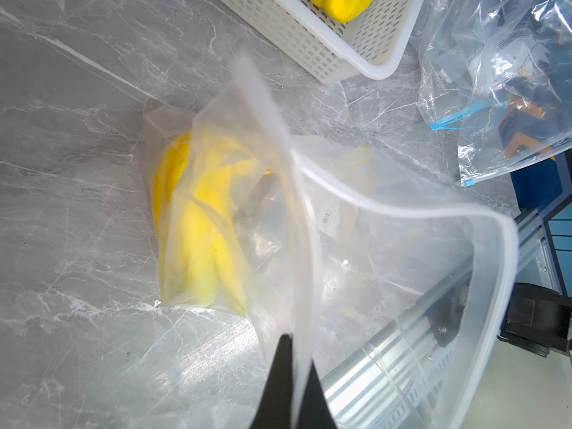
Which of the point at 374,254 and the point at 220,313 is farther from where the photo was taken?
the point at 374,254

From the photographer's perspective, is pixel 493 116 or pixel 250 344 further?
pixel 493 116

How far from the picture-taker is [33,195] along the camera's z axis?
23.7cm

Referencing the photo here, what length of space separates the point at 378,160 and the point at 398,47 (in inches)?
6.05

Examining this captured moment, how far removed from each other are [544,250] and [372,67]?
2.140ft

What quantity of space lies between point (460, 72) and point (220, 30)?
0.374 metres

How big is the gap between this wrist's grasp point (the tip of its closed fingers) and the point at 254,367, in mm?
254

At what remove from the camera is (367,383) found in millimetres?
367

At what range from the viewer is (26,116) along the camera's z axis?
236 millimetres

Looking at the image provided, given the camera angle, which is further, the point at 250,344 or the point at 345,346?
the point at 345,346

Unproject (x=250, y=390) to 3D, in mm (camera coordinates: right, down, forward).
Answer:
(-44, 206, 307)

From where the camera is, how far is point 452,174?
44.9cm

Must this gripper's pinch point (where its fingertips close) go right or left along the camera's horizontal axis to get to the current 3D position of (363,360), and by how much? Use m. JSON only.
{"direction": "right", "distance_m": 0.116}

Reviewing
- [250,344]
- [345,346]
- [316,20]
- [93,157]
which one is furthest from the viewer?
[345,346]

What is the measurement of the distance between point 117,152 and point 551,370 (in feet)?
3.143

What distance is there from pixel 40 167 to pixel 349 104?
37.8 centimetres

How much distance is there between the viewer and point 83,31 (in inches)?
9.95

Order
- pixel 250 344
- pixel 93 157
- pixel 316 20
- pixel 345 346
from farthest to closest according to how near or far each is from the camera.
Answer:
1. pixel 345 346
2. pixel 250 344
3. pixel 93 157
4. pixel 316 20

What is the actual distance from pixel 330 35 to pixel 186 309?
313 millimetres

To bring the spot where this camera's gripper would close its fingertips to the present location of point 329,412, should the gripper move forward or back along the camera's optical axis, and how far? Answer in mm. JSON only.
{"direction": "back", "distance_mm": 36}

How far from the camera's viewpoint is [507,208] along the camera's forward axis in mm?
509

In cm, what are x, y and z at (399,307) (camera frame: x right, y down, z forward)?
(18.8, 14.5, 39.4)

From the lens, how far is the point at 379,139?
15.28 inches

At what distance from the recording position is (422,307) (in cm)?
41.2

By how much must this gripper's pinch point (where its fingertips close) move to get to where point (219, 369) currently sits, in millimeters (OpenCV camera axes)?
(-83, 125, 198)

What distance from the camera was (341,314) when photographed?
354 millimetres

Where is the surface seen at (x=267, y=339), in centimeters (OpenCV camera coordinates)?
(-2.3, 15.0, 31.4)
